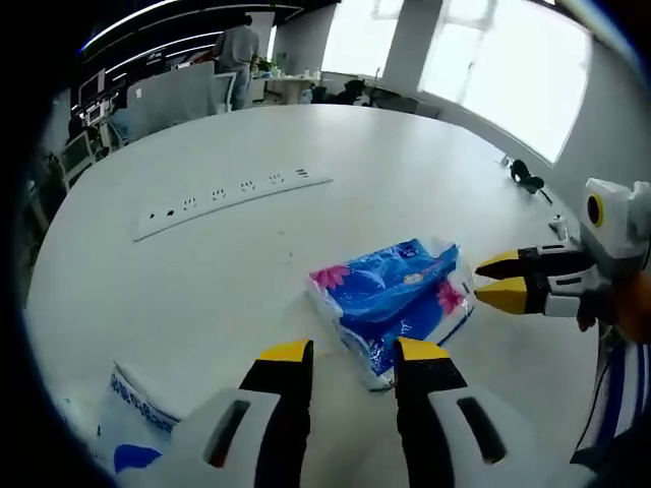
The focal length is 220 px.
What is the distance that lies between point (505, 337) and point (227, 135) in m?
0.612

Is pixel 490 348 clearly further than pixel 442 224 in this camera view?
No

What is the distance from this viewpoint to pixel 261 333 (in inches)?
5.70

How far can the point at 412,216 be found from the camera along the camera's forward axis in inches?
11.02

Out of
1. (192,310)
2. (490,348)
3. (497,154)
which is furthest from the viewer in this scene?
(497,154)

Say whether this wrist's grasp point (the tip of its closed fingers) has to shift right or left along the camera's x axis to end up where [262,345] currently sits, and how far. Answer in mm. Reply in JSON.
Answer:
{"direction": "left", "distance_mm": 58}

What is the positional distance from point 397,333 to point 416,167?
36.1 cm

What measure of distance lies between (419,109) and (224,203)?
7.028 ft

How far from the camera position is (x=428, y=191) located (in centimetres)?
34.1

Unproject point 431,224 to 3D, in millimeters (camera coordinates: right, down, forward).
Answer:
(116, -36, 276)

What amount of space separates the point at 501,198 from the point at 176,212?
2.128ft

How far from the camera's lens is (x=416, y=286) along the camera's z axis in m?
0.158

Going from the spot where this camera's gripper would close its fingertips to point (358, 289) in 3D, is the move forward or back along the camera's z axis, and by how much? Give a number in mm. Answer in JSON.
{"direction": "forward", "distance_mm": 42}

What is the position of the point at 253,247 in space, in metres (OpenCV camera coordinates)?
(-0.090, -0.003, 0.197)

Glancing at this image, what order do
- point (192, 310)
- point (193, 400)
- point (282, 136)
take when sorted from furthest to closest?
point (282, 136), point (192, 310), point (193, 400)

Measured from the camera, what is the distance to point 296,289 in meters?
0.177

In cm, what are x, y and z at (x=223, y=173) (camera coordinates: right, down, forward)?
(-18.9, -11.9, 27.8)

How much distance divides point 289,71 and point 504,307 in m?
5.549

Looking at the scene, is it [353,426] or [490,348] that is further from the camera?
[490,348]

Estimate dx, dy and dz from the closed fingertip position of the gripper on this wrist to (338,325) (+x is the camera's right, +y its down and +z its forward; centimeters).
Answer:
(-0.2, -0.3, 0.6)

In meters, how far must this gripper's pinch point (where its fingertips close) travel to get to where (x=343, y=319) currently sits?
0.009

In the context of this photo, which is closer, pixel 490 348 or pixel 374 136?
pixel 490 348

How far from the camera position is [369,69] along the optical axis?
7.546 feet

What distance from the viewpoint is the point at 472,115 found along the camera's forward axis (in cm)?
157.7

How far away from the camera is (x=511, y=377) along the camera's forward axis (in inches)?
5.49

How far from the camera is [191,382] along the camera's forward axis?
0.103m

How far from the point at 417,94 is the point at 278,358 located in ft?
9.098
